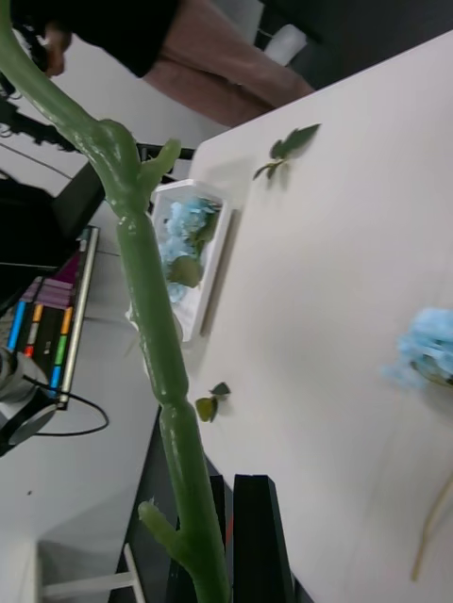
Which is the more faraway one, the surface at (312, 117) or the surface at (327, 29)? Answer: The surface at (327, 29)
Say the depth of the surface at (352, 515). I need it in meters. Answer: 0.44 m
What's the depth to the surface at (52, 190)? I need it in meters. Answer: 2.28 m
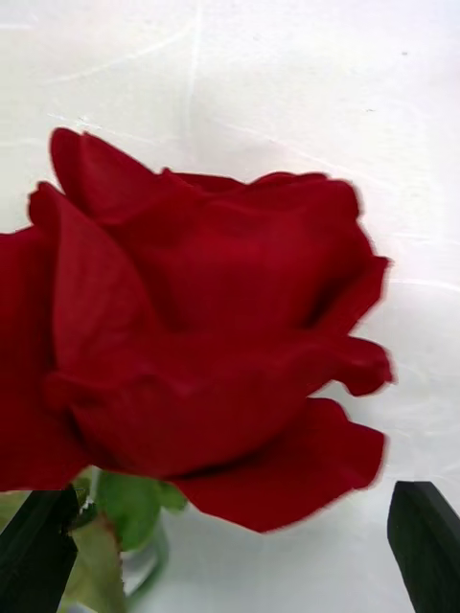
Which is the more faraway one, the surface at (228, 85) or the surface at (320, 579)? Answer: The surface at (320, 579)
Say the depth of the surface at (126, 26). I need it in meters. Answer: 0.10 m
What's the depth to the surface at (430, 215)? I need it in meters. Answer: 0.11 m
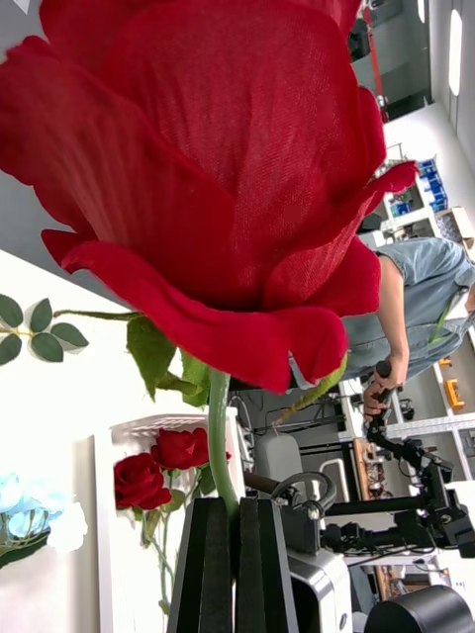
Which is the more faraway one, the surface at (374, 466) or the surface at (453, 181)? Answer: The surface at (453, 181)
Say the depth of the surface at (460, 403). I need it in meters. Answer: 4.87 m
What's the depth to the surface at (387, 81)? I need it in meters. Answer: 5.97 m
